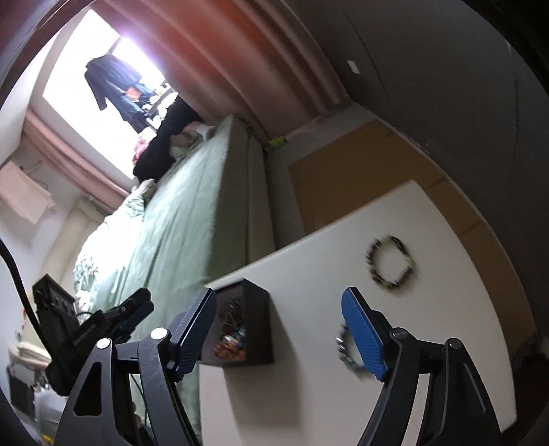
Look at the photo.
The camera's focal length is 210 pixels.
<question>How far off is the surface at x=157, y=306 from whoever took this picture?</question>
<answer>0.510 m</answer>
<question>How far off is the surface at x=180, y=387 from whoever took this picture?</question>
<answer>0.309 m</answer>
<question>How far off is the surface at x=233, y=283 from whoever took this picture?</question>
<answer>0.294 m</answer>
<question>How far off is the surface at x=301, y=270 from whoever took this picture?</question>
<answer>0.311 m</answer>
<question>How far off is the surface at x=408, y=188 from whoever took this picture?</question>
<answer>0.263 m</answer>
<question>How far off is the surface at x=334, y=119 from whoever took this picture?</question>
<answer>1.339 m</answer>
